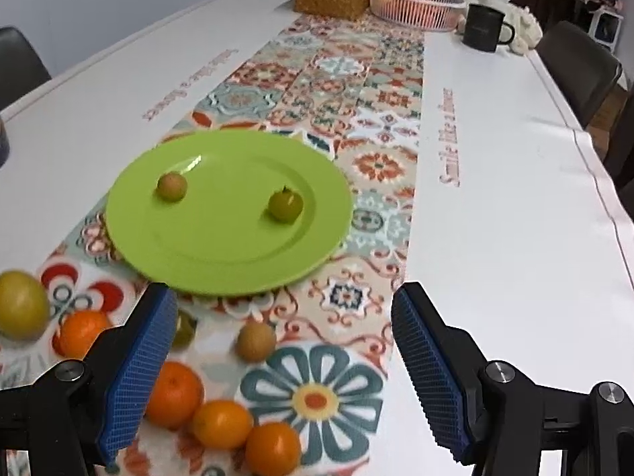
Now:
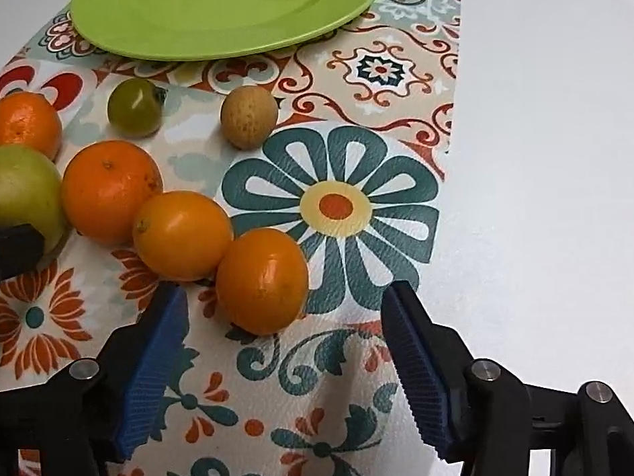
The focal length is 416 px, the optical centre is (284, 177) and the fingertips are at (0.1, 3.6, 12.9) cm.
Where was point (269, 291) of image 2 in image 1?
[279, 454]
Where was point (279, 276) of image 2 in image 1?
[284, 446]
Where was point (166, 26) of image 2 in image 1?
[185, 253]
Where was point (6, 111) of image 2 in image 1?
[75, 328]
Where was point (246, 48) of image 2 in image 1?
[251, 288]
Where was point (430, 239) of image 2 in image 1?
[376, 419]
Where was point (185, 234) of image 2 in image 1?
[227, 428]
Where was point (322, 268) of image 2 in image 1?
[307, 439]
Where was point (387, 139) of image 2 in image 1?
[349, 352]
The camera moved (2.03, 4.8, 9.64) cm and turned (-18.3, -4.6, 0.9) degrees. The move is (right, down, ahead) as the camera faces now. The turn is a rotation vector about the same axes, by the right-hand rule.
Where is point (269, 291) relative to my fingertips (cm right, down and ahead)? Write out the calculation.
Match in image 1: (279, 454)
Lens distortion: large, but it has little effect on this depth
With the camera's turn undone = (279, 454) rotated by (18.3, 4.6, -0.9) degrees = (314, 291)
Disparity in x = 314 - 269 = 45 px
Pixels from centre = 314 - 284 = 30 px
Depth = (focal length · move right - pixels from centre · move ahead) / disparity = (416 · 2.03 - 30 · 9.64) / 45 = (844.48 - 289.2) / 45 = 555.28 / 45 = 12.3 cm
Right of the camera = (x - centre x) · depth / focal length = (269 - 284) · 12.3 / 416 = -0.4 cm
Down from the camera = (y - centre y) · depth / focal length = (291 - 177) · 12.3 / 416 = 3.4 cm
From the fingertips = (right, down, depth) - fingertips = (-0.4, 3.4, 12.3) - (0.1, 3.6, 12.9) = (-0.5, -0.2, -0.6) cm
Between the fingers? yes
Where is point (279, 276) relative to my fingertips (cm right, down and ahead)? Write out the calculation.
Match in image 1: (284, 446)
Lens distortion: large, but it has little effect on this depth
With the camera's turn undone = (284, 446) rotated by (18.3, 4.6, -0.9) degrees = (318, 286)
Disparity in x = 318 - 279 = 39 px
Pixels from centre = 318 - 284 = 34 px
Depth = (focal length · move right - pixels from centre · move ahead) / disparity = (416 · 2.03 - 34 · 9.64) / 39 = (844.48 - 327.76) / 39 = 516.72 / 39 = 13.2 cm
Right of the camera = (x - centre x) · depth / focal length = (279 - 284) · 13.2 / 416 = -0.2 cm
Down from the camera = (y - centre y) · depth / focal length = (276 - 177) · 13.2 / 416 = 3.1 cm
From the fingertips = (right, down, depth) - fingertips = (-0.2, 3.1, 13.2) - (0.1, 3.6, 12.9) = (-0.3, -0.5, 0.3) cm
Between the fingers? yes
